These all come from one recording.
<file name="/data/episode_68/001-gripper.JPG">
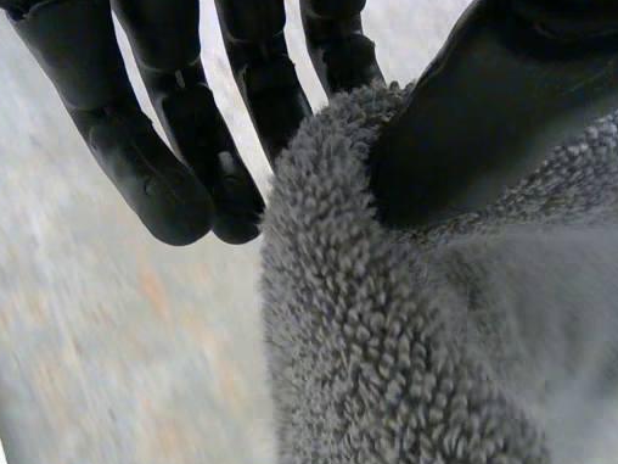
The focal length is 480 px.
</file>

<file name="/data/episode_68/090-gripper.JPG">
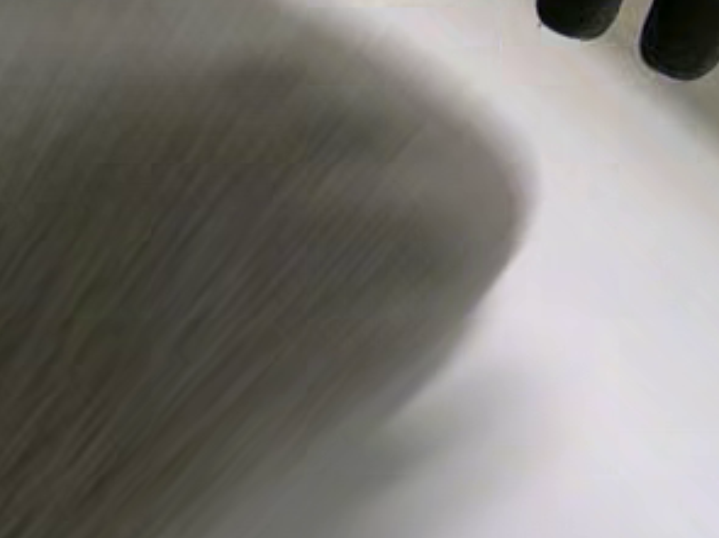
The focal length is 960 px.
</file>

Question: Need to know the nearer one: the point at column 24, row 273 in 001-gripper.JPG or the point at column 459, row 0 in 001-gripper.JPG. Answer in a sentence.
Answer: Looking at the point at column 24, row 273 in 001-gripper.JPG and the point at column 459, row 0 in 001-gripper.JPG, the camera sits closer to the point at column 24, row 273 in 001-gripper.JPG.

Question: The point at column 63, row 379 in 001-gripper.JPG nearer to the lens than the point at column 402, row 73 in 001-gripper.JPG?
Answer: yes

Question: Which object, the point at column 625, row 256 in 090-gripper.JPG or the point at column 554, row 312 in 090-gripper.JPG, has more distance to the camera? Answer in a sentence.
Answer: Comparing how far the point at column 625, row 256 in 090-gripper.JPG and the point at column 554, row 312 in 090-gripper.JPG are from the camera, the farther is the point at column 625, row 256 in 090-gripper.JPG.

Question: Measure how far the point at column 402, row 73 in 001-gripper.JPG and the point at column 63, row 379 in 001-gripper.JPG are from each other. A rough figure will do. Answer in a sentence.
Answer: The real-world distance between the point at column 402, row 73 in 001-gripper.JPG and the point at column 63, row 379 in 001-gripper.JPG is approximately 606 mm.

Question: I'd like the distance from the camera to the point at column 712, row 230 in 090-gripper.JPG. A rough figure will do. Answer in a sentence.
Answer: Along the camera's viewing axis, the point at column 712, row 230 in 090-gripper.JPG is 525 mm out.

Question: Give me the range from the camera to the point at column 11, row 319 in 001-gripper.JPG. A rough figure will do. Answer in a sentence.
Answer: The distance from the camera to the point at column 11, row 319 in 001-gripper.JPG is 590 mm.

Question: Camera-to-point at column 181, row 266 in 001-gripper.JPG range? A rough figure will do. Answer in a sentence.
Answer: Relative to the camera, the point at column 181, row 266 in 001-gripper.JPG sits at a depth of 610 mm.

